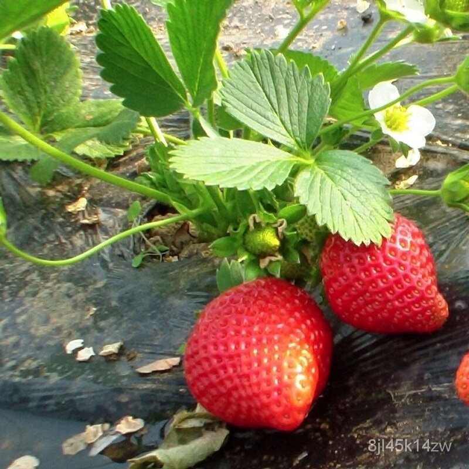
Query: What would you say the width of the ripe red strawberry @ (259, 354) is, in cm? Number only.
Result: 4.4
Query: For a two-finger grasp, how wide is the second red strawberry @ (384, 282), in cm? Number only.
Result: 3.7
Query: Compute the real length of the white strawberry flower @ (401, 116). Measure in cm. Number only.
Result: 2.7
Query: What's the camera's distance to the green leaf @ (233, 163), in cm? Number only.
Result: 33.5
Query: Which is nearest the camera out of the ripe red strawberry @ (259, 354) and the white strawberry flower @ (401, 116)?
Result: ripe red strawberry
Query: In this picture, how far from the camera is the second red strawberry @ (384, 282), in cm? Number only.
Result: 34.7
